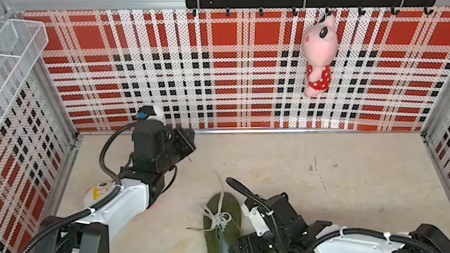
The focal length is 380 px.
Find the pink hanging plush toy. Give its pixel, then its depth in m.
(319, 35), 0.919 m
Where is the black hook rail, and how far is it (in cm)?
(395, 3), 90.8 cm
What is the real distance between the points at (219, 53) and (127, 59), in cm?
26.1
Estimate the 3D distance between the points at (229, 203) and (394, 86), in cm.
62.8
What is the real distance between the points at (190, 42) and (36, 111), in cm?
48.9
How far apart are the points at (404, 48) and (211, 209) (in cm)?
69.6
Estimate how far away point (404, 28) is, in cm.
99.9
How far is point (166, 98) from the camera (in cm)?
119.2
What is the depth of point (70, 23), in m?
0.977
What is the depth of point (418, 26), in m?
0.994
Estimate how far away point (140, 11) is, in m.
0.960
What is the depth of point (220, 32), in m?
1.013
